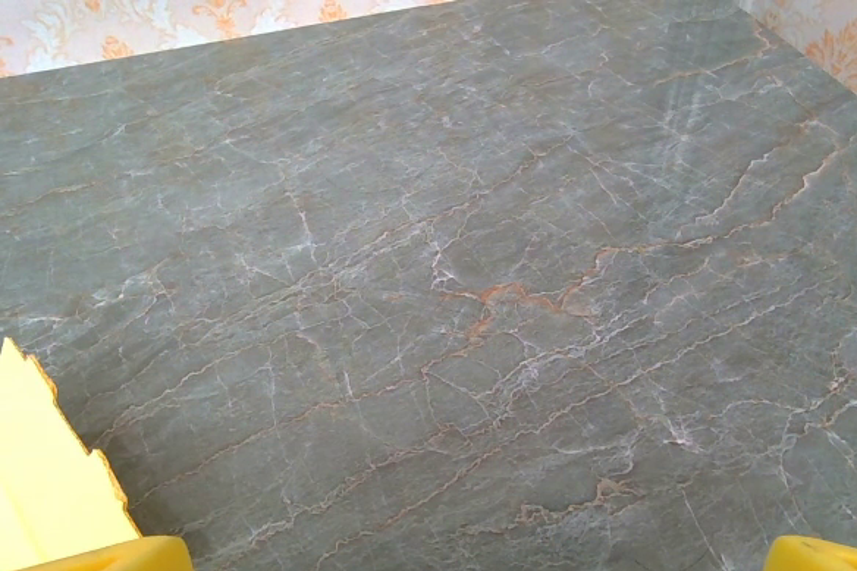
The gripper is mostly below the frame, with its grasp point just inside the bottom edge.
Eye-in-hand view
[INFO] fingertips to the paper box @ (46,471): 0.136 meters.
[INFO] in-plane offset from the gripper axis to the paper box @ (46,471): Left: 0.120 meters / down: 0.028 meters.
